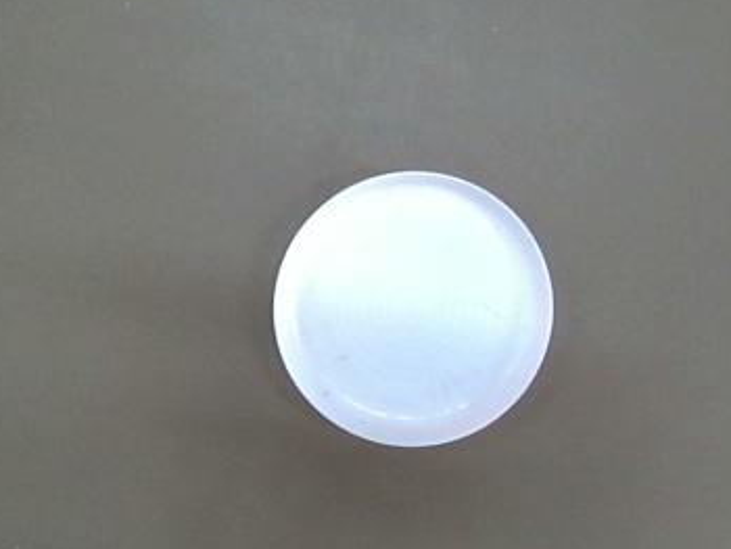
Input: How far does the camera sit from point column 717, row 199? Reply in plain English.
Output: 548 mm or so.
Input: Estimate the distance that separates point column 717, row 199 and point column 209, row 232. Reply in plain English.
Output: Close to 344 mm.
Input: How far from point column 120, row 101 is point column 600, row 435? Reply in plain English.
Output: The distance is about 401 mm.
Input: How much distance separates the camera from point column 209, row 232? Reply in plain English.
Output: It's roughly 549 mm from the lens.
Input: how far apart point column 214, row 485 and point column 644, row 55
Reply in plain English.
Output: I'd say 416 mm.
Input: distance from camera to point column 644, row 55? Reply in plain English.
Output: Roughly 537 mm.
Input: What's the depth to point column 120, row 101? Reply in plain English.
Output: The depth is 538 mm.
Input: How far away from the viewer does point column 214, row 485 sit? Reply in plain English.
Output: Depth: 569 mm.
